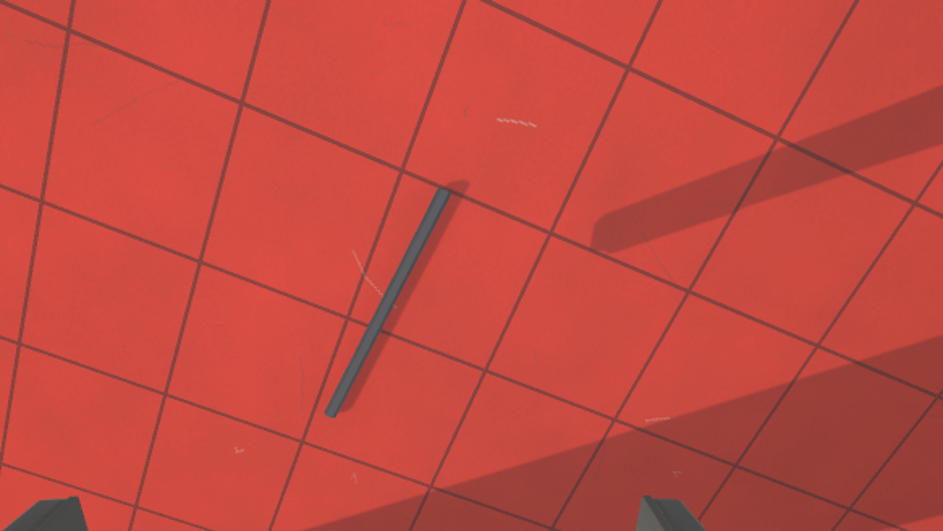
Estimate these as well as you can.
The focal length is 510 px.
the driver bit @ column 389, row 300 depth value ... 13.4 cm.
hand move to the spot at pixel column 536, row 34 ... Right: 3.7 cm, up: 8.3 cm, forward: 6.2 cm.
gripper advance to level with the spot at pixel column 727, row 457 ... 5.7 cm.
